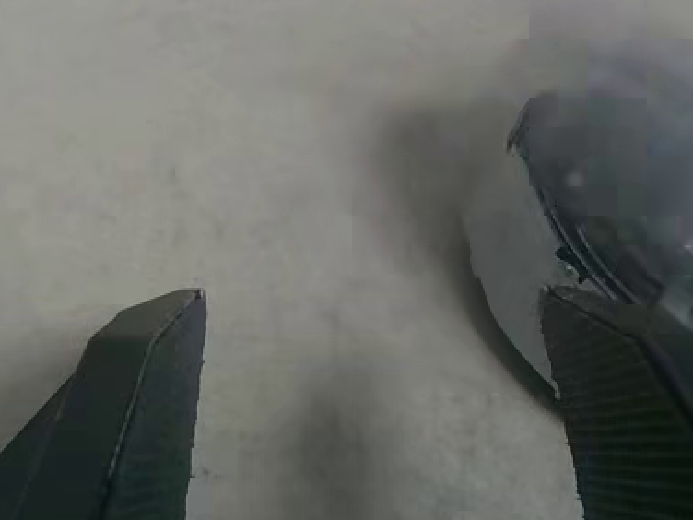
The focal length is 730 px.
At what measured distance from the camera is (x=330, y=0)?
0.745 ft

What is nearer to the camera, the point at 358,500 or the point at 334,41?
the point at 358,500

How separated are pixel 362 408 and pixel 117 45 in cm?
10.7

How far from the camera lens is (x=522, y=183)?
0.151 m

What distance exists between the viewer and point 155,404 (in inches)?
3.09

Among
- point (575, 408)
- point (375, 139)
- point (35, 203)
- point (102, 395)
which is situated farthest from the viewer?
point (375, 139)

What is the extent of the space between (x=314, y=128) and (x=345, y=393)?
74 mm

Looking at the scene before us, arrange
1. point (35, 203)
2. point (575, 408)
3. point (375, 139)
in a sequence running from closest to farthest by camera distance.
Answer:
1. point (575, 408)
2. point (35, 203)
3. point (375, 139)

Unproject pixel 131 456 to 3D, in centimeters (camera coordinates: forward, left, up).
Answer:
(6.7, 2.0, -1.9)

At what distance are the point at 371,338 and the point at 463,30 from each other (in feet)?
0.461

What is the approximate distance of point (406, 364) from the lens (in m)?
0.146

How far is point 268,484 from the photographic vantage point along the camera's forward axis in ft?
0.388

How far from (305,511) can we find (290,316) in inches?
1.52

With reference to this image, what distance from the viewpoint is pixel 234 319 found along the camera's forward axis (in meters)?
0.136

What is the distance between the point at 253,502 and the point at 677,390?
0.224 feet

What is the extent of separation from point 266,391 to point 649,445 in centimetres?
7.0

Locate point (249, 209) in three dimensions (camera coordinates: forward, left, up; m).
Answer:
(0.155, 0.021, 0.011)

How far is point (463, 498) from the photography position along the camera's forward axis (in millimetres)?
132

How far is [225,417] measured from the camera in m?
0.122

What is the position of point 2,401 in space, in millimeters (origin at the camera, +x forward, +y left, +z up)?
(108, 53, -22)

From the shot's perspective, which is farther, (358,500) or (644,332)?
(358,500)

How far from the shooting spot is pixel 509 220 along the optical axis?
0.152 meters
